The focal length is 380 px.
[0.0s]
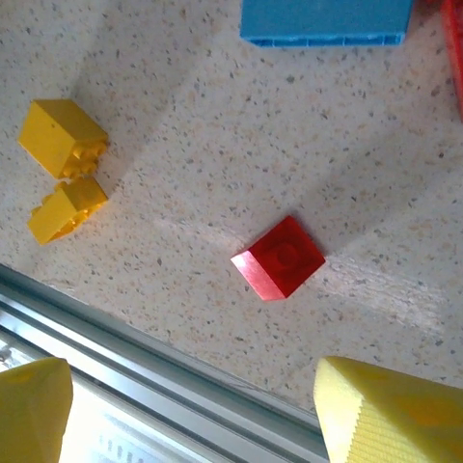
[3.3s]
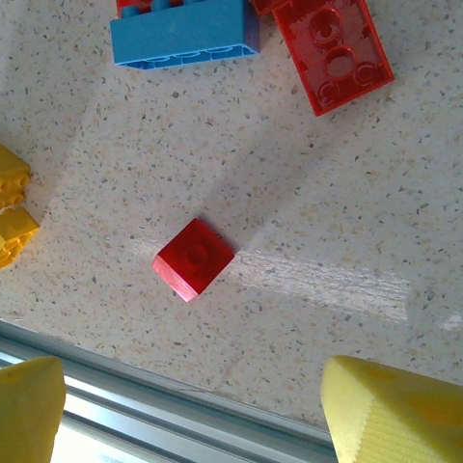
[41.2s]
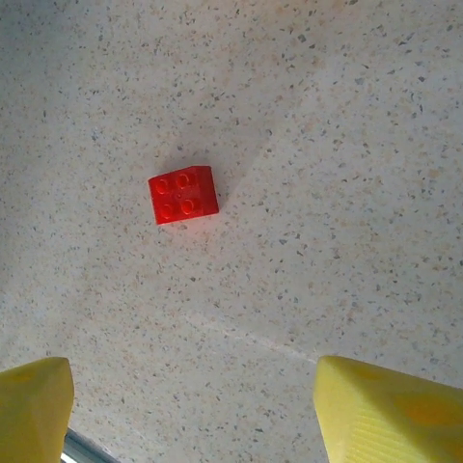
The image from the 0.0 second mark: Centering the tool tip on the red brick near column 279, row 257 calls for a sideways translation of 4.6 cm to the right.
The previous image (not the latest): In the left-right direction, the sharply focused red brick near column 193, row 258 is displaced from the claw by 0.2 cm to the right.
